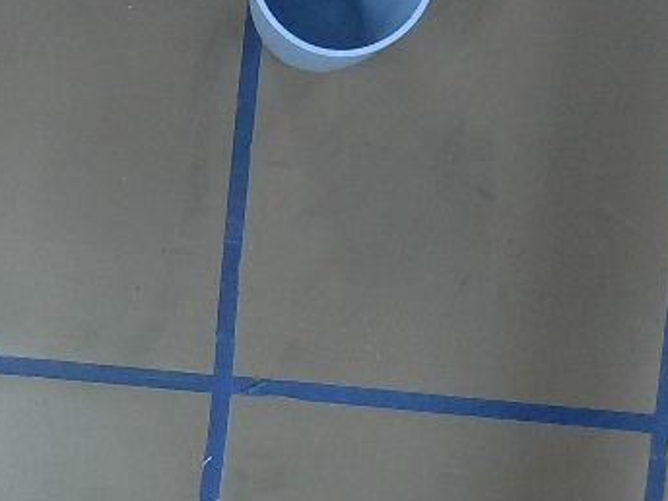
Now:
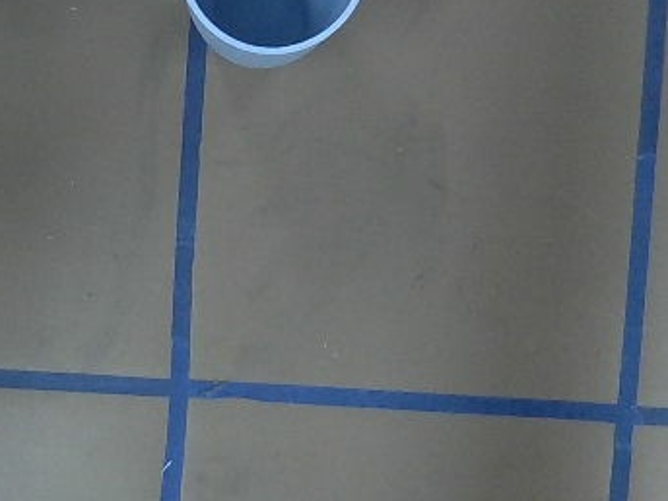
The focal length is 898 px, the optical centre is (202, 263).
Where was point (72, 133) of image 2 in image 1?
[126, 128]
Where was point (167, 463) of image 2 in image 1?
[208, 458]
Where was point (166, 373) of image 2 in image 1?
[209, 369]
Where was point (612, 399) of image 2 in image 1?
[649, 409]
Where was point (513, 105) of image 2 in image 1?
[561, 117]
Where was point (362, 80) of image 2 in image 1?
[413, 87]
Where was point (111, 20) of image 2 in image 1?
[168, 19]
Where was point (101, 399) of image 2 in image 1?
[145, 392]
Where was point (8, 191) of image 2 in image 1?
[60, 184]
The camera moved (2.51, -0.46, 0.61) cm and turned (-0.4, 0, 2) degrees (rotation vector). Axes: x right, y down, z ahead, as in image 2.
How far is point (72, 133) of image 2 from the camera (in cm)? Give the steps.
In image 1: (126, 128)
Lens distortion: small
With the camera's turn undone = (126, 128) rotated by (0.4, 0, -2) degrees = (121, 124)
Disparity in x = 121 - 72 = 49 px
Pixels from centre = 121 - 202 = -81 px
Depth = (focal length · move right - pixels from centre · move ahead) / disparity = (898 · 2.51 - (-81) · 0.61) / 49 = (2253.98 - (-49.41)) / 49 = 2303.39 / 49 = 47.0 cm
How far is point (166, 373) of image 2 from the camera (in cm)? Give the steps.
In image 1: (209, 369)
Lens distortion: small
With the camera's turn undone = (209, 369) rotated by (0.4, 0, -2) degrees = (213, 362)
Disparity in x = 213 - 166 = 47 px
Pixels from centre = 213 - 202 = 11 px
Depth = (focal length · move right - pixels from centre · move ahead) / disparity = (898 · 2.51 - 11 · 0.61) / 47 = (2253.98 - 6.71) / 47 = 2247.27 / 47 = 47.8 cm
